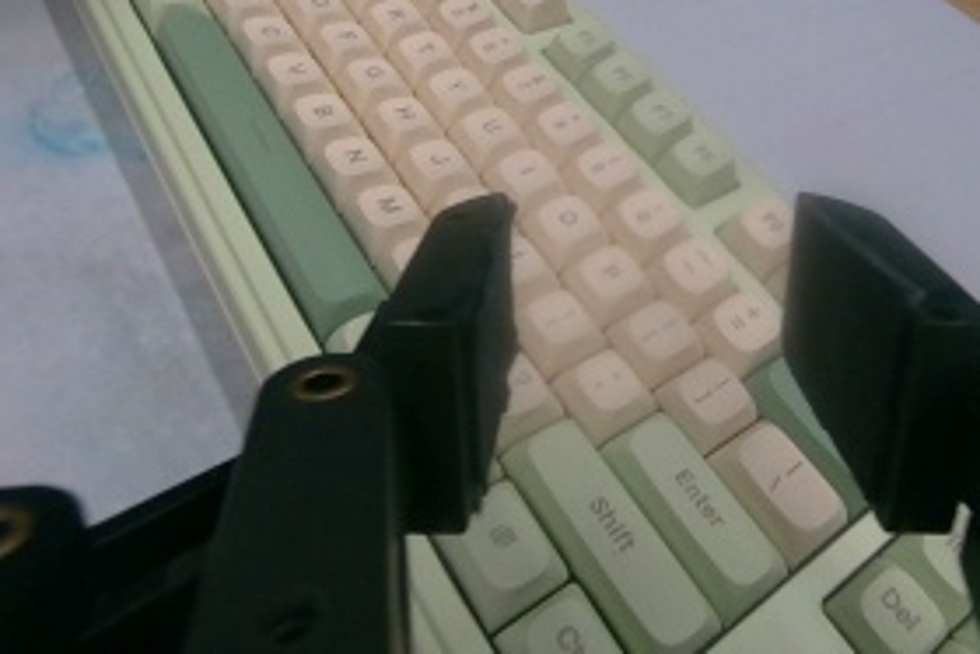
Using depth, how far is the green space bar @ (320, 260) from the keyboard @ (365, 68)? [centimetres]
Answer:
7.0 cm
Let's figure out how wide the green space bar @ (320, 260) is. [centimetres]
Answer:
1.8 cm
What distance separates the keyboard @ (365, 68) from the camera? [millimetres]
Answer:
217 mm
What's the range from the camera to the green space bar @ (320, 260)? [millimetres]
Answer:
172 mm
